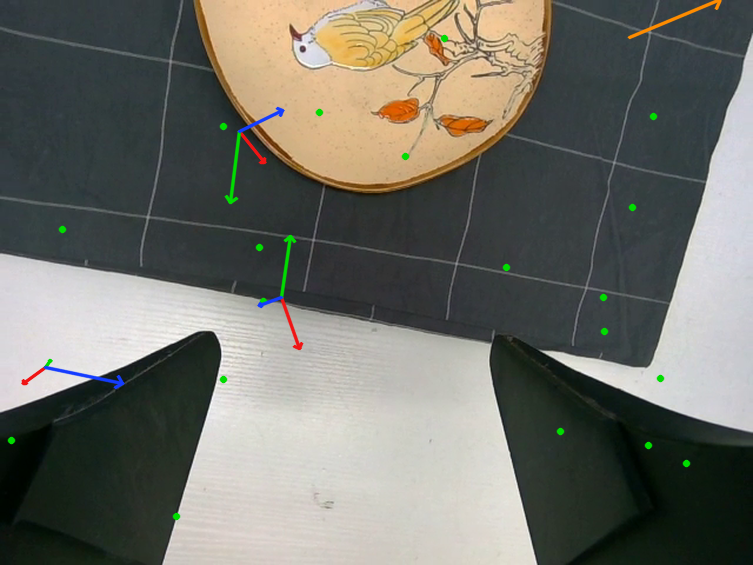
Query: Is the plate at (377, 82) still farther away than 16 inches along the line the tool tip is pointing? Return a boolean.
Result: False
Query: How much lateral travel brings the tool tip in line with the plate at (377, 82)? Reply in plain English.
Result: The lateral shift required before the jaws line up with the plate at (377, 82) is 0.3 inches to the right.
